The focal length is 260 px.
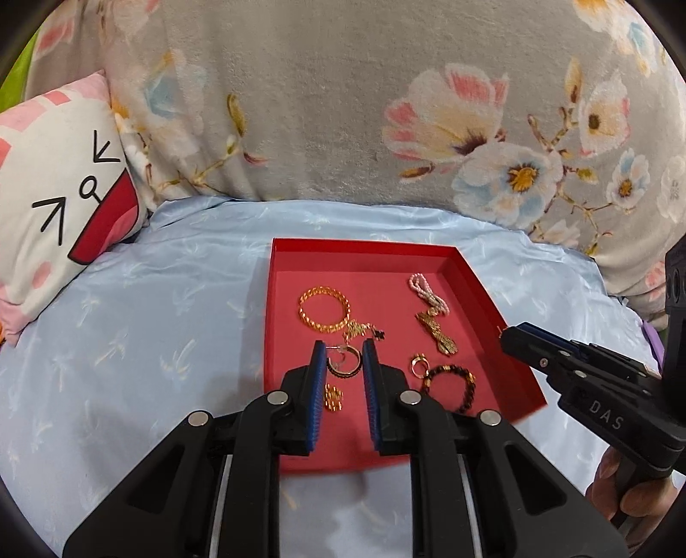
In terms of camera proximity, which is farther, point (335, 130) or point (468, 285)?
point (335, 130)

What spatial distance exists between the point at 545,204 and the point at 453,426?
531mm

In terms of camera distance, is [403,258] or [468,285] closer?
[468,285]

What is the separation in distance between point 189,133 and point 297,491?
47.9 centimetres

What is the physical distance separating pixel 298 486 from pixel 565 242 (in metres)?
0.679

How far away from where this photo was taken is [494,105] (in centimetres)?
27.6

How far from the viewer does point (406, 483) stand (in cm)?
16.0

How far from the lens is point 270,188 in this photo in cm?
41.3

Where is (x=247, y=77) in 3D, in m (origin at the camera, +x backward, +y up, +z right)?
(-0.266, 0.275, -0.132)

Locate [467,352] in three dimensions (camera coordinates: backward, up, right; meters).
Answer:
(-0.271, -0.084, 0.142)

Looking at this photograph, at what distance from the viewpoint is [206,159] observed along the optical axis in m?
0.364

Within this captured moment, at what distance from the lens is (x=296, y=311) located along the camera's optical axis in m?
0.280

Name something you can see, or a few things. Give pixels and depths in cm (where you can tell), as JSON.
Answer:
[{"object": "cat-face pillow", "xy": [52, 207]}, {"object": "dark bead bracelet", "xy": [451, 380]}, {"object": "red tray", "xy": [359, 251], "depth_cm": 32.2}, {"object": "pink bead string", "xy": [428, 293]}, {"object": "gold chain bracelet", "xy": [324, 314]}, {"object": "gold hoop earring", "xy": [344, 364]}]

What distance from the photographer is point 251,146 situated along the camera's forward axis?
0.353 m

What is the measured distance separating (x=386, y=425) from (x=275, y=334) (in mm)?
201

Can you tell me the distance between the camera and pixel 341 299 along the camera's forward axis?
298 mm

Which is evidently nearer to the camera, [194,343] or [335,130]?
[194,343]

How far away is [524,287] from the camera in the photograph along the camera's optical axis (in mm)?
354
